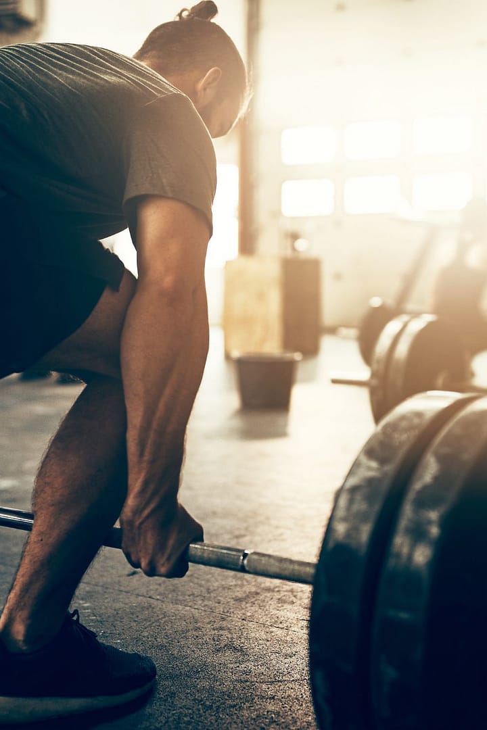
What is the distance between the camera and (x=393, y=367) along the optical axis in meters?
2.48

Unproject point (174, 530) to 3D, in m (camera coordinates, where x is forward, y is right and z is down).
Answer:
(0.90, -0.08, 0.19)

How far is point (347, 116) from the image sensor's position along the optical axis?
30.5ft

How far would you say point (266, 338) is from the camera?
582cm

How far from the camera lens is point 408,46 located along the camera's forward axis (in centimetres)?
865

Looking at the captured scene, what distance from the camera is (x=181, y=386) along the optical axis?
0.94 m

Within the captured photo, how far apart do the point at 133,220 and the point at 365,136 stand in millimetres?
8950

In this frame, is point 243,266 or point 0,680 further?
point 243,266

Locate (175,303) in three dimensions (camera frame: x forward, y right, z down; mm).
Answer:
(917, -80, -73)

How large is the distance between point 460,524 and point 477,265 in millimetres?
3632

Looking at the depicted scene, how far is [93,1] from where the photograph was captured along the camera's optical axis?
7180mm

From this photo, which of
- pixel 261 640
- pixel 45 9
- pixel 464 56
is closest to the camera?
pixel 261 640

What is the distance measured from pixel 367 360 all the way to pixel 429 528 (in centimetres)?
365

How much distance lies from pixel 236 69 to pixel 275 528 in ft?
2.99

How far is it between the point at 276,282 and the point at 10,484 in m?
4.02

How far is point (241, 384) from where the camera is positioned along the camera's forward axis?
3375 mm

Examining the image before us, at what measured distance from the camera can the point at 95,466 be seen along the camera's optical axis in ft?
3.20

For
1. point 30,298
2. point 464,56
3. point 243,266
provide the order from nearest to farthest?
point 30,298 → point 243,266 → point 464,56

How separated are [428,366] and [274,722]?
1.85 metres

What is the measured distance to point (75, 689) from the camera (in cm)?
92

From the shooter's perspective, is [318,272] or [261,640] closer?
[261,640]

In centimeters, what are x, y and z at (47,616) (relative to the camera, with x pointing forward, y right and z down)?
(94, -24, 30)
